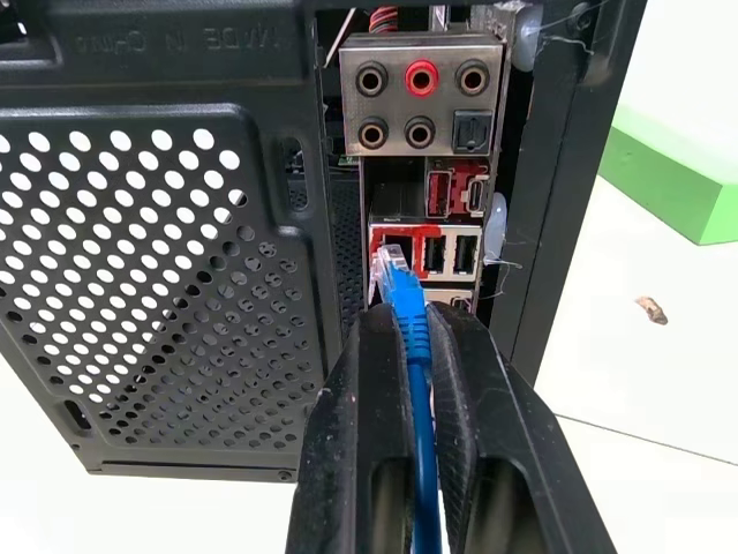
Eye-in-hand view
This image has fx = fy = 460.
- closer: the spot at (496,44) or the port at (399,244): spot at (496,44)
- closer: the spot at (629,322) or the spot at (522,424): spot at (522,424)
- closer: the spot at (384,129) or the spot at (262,329): spot at (384,129)
- closer: the spot at (181,533) or the spot at (405,53): spot at (405,53)
- the port at (399,244) to the spot at (522,424) straight line (m): 0.077
